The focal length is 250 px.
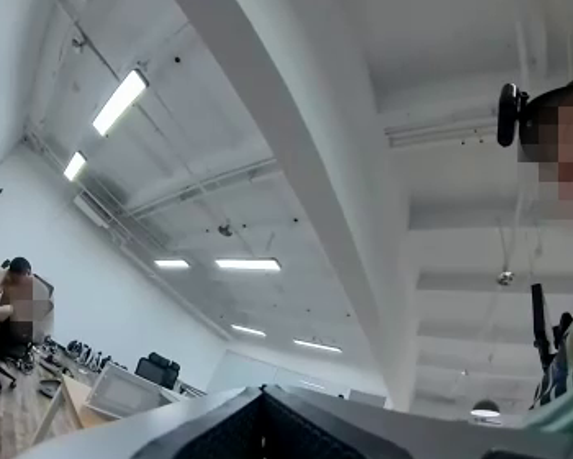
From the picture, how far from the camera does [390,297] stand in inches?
86.70

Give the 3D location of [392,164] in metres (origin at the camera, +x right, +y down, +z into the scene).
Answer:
(1.004, -0.625, 2.303)

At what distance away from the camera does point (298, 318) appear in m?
6.592

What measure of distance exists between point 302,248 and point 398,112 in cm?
263.5

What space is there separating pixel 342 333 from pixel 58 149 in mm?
8098

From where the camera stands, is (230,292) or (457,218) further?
(230,292)

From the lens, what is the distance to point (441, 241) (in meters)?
2.992

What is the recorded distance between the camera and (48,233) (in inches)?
155.47

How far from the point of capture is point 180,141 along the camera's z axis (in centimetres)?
307.1

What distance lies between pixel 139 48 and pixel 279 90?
2.269m

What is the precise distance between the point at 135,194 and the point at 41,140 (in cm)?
237.3

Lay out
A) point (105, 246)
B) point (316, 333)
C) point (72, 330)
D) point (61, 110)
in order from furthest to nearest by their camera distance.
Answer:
point (316, 333) > point (105, 246) > point (72, 330) > point (61, 110)

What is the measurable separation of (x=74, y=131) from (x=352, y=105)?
466.5 cm

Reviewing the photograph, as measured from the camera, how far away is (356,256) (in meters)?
1.485

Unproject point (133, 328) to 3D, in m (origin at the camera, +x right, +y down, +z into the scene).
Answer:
(-3.799, 2.421, 5.142)

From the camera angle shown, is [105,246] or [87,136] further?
[105,246]

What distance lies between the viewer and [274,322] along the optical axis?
7.179 metres

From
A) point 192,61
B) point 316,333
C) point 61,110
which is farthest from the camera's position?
point 316,333

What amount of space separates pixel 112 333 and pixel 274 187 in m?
5.127

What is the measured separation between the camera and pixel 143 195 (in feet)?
14.236

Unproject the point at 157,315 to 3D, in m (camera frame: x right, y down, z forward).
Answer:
(-3.399, 2.248, 5.762)

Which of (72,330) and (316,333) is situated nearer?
(72,330)

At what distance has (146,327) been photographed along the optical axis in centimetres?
543.0
